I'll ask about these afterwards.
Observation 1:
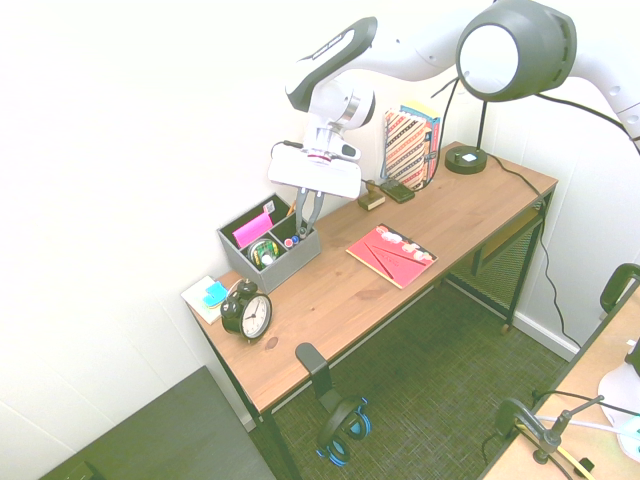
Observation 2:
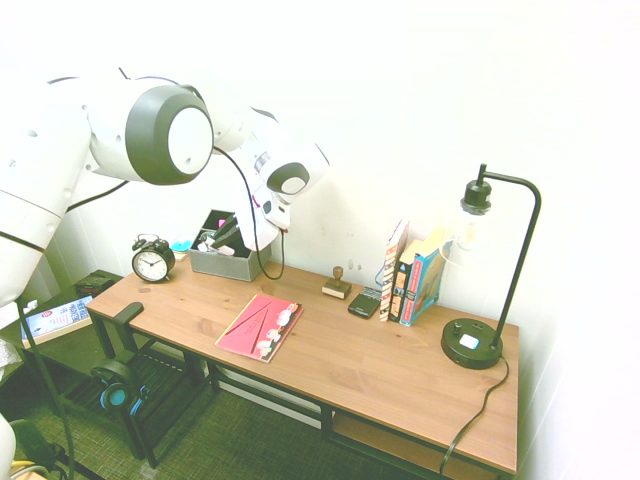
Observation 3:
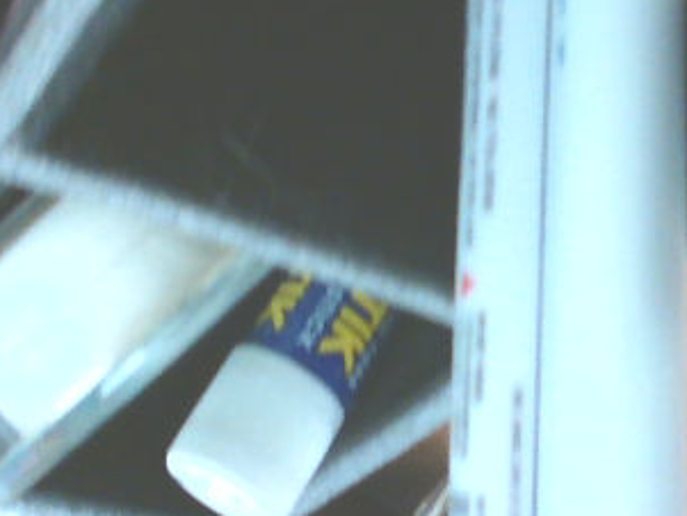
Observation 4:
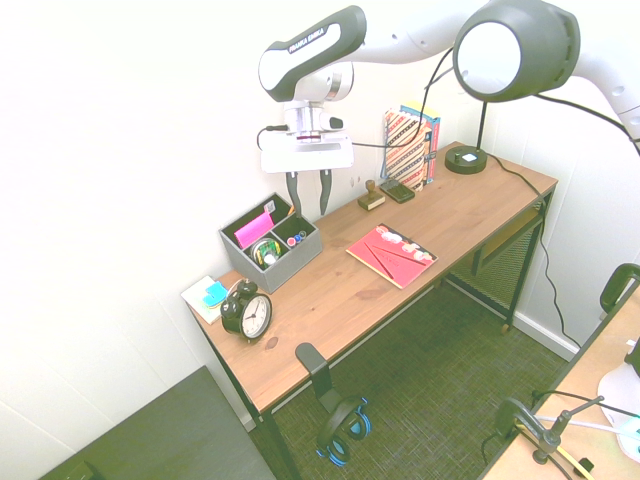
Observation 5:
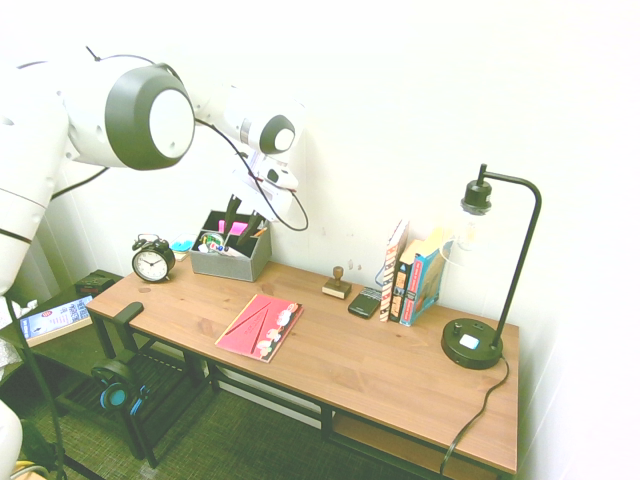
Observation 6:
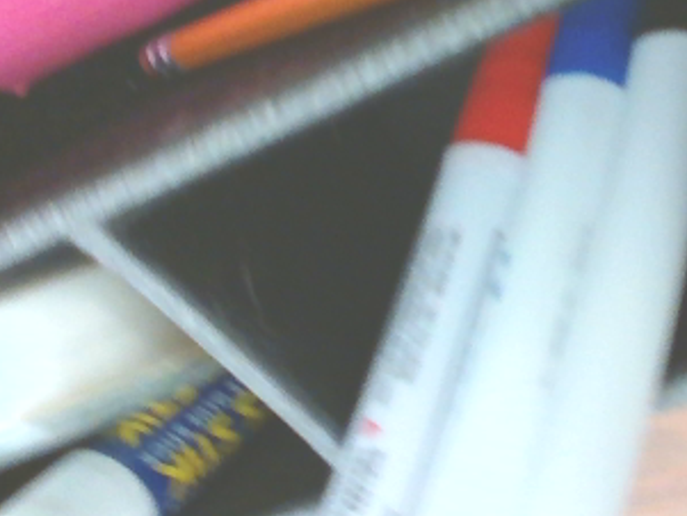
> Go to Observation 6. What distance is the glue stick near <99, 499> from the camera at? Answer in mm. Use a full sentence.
From where the picture was taken, the glue stick near <99, 499> is about 236 millimeters away.
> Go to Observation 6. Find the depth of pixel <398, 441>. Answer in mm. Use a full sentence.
Relative to the camera, pixel <398, 441> sits at a depth of 199 millimeters.
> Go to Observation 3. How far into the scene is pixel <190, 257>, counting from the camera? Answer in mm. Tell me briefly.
Pixel <190, 257> appears at a camera distance of 169 millimeters.
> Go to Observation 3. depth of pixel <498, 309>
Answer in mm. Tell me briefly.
Along the camera's viewing axis, pixel <498, 309> is 144 millimeters out.
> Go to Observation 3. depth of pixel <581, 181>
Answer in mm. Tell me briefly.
The camera depth at pixel <581, 181> is 139 millimeters.
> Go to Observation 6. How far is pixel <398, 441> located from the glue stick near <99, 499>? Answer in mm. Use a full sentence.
The direct distance between pixel <398, 441> and the glue stick near <99, 499> works out to 62 millimeters.
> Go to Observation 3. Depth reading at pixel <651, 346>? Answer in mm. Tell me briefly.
The range from the camera to pixel <651, 346> is 136 millimeters.
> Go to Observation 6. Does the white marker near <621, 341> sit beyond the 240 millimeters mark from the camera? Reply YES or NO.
NO.
